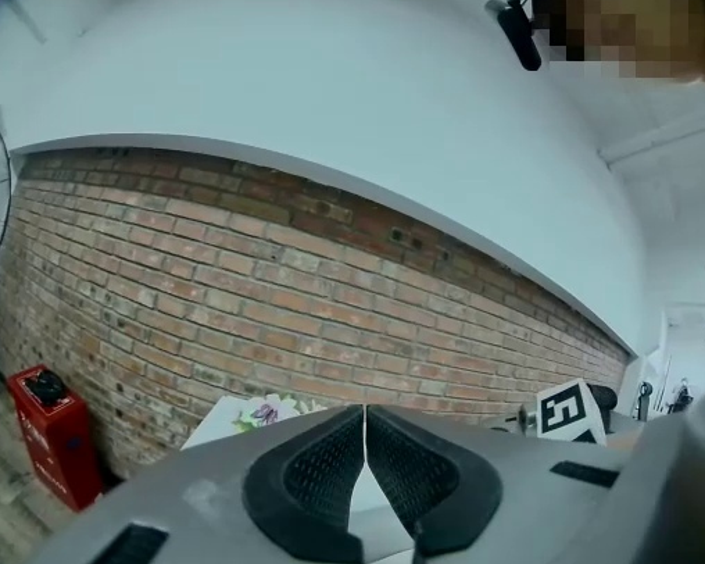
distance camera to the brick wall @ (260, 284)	22.6 in
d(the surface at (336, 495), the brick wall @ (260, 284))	22.7 in
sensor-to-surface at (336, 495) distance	2.7 in
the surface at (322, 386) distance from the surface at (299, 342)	6.2 in
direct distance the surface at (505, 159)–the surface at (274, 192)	32.0 in
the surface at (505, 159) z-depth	24.4 in
